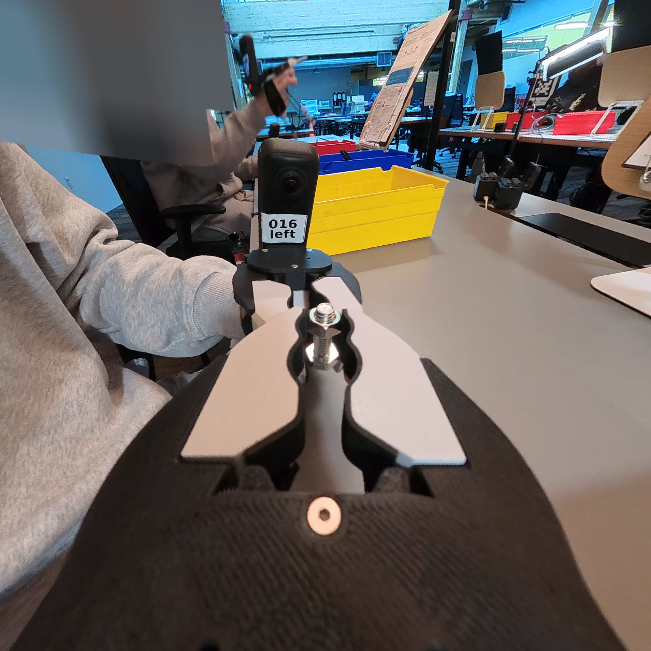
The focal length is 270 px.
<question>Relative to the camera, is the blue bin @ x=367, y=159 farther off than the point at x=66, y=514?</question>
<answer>Yes</answer>
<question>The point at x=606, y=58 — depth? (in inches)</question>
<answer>55.2 in</answer>
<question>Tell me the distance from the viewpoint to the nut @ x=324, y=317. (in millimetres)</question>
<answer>132 mm</answer>
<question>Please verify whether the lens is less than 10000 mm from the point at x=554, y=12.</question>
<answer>Yes</answer>
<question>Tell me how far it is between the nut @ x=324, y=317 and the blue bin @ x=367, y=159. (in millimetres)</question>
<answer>935 mm</answer>
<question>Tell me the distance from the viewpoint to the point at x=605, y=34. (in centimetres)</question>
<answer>144.4 cm</answer>
